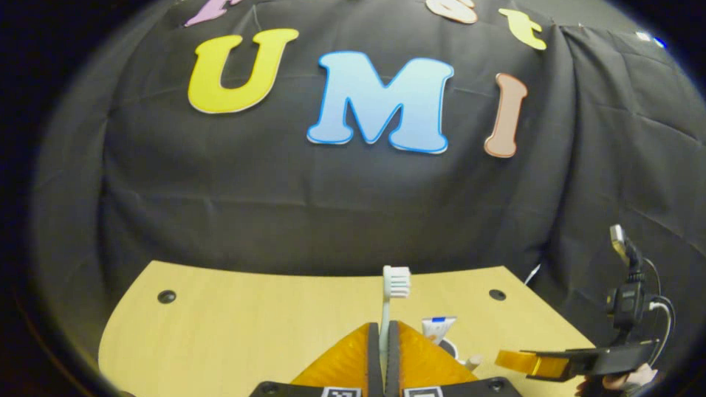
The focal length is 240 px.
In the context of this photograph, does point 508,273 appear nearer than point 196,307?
No

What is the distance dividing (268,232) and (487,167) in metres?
0.753

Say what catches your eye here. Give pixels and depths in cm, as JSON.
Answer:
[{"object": "toothbrush", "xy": [394, 291], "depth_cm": 12.0}]

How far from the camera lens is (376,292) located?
56.8 cm

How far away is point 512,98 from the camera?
2.103 ft

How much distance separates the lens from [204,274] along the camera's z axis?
1.778 ft

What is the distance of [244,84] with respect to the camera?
61.2 centimetres

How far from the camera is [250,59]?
597 millimetres

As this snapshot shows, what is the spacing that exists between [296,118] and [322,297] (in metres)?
0.564

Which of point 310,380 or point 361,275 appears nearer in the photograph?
point 310,380

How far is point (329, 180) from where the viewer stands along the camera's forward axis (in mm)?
688

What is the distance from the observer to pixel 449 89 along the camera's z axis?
646 mm

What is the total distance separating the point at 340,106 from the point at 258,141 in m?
0.266

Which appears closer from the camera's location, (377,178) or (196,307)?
(196,307)

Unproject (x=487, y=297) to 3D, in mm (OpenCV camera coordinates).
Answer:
(358, 302, 508)

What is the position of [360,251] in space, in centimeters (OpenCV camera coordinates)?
(2.0, 19.2, 72.9)

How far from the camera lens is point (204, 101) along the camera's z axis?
598 millimetres

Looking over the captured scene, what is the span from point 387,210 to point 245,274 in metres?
0.471
